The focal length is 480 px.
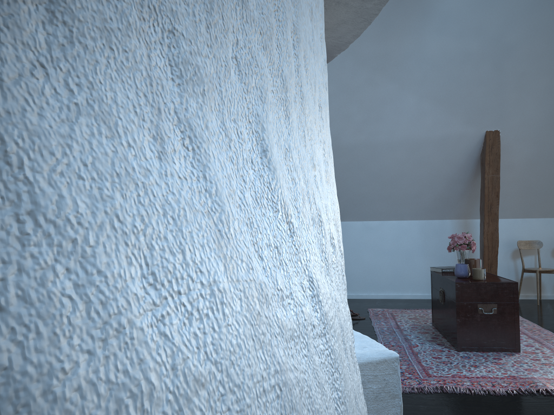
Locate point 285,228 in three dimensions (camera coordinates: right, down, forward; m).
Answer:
(0.01, 0.01, 0.30)

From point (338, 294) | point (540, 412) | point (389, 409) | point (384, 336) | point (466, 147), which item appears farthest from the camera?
point (466, 147)

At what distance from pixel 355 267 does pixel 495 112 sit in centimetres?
235

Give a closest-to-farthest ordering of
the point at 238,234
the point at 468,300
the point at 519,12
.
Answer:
the point at 238,234, the point at 468,300, the point at 519,12

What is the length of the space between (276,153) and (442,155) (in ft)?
17.3

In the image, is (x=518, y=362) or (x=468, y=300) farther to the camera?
(x=468, y=300)

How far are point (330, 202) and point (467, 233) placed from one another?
12.8 feet

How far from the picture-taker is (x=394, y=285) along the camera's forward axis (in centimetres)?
584

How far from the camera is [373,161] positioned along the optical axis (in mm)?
5360

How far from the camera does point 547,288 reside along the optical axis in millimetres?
5618

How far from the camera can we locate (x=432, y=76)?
185 inches

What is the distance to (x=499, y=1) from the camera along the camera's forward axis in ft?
13.9

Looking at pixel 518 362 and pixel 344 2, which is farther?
pixel 518 362

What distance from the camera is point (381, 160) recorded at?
5341 mm

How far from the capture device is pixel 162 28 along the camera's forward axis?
22 cm

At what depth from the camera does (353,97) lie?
16.1 feet

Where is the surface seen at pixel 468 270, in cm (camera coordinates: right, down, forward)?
(145, 48, 364)

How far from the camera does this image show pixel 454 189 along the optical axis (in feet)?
18.1

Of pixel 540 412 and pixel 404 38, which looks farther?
pixel 404 38

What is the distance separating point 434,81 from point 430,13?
26.2 inches

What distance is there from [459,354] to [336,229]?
3209 millimetres

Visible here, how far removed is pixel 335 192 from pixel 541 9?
15.1 feet

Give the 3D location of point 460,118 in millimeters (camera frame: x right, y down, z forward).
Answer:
(1895, -918, 4950)
